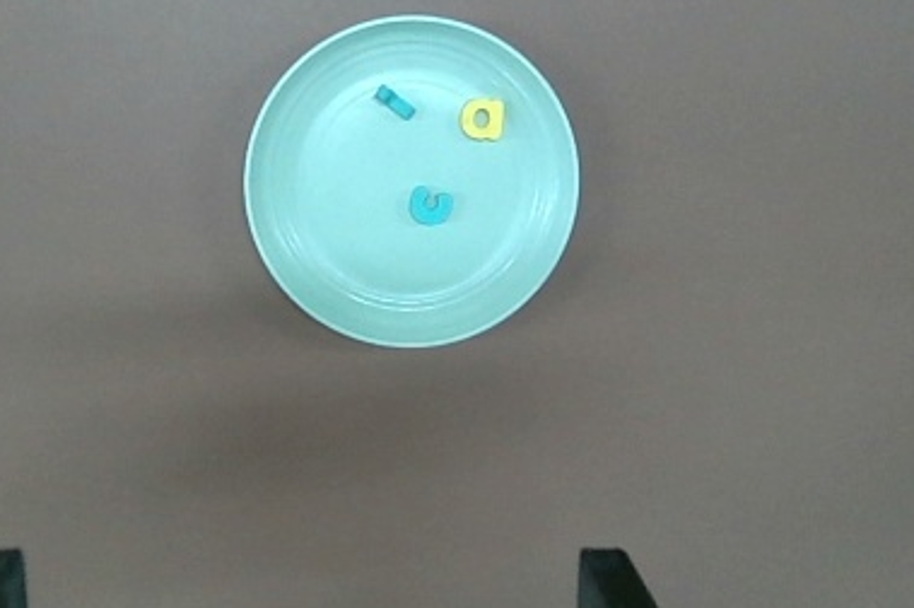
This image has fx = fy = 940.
Is the green plate's width under 10 centimetres?
Answer:
no
